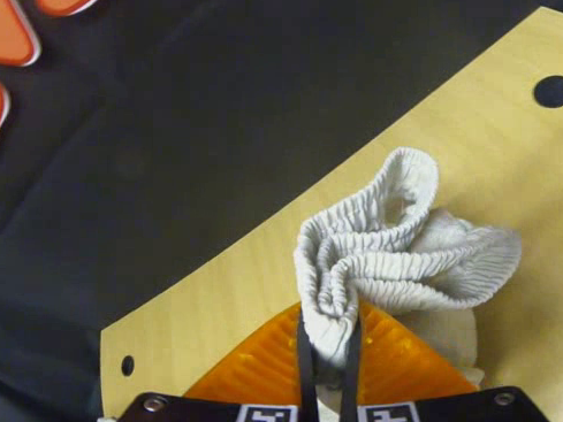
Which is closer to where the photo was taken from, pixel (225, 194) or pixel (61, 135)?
Of the two, pixel (225, 194) and pixel (61, 135), the one nearest the camera is pixel (61, 135).

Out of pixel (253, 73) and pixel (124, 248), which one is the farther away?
Of pixel (253, 73) and pixel (124, 248), the one with the larger depth is pixel (124, 248).

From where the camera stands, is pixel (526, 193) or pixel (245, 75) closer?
Between pixel (526, 193) and pixel (245, 75), the one that comes first in depth is pixel (526, 193).

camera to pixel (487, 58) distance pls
The z-distance from the camera to pixel (487, 58) is 14.4 inches.

